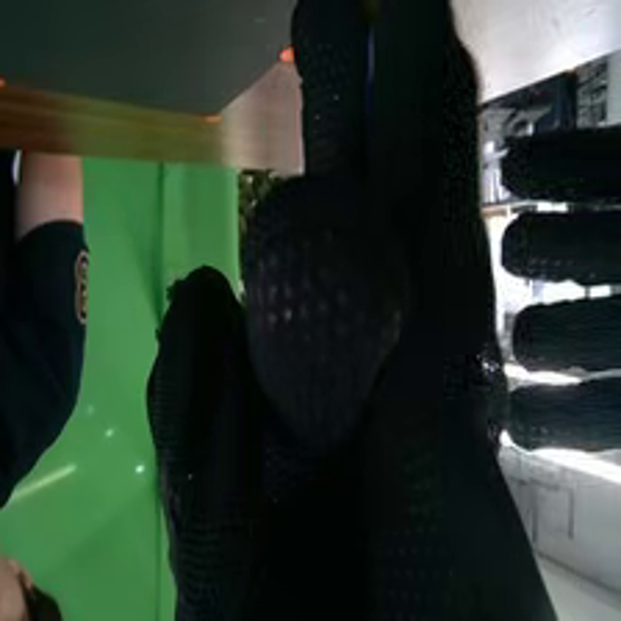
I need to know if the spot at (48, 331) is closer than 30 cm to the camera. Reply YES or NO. NO.
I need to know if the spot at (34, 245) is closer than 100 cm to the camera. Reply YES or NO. YES.
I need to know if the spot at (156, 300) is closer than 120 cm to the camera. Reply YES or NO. YES.
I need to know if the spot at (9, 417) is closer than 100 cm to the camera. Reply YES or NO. YES.
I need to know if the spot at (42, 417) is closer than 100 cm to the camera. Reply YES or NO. YES.
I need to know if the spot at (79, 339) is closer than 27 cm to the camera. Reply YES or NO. NO.
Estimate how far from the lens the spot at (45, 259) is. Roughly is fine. 52 cm.
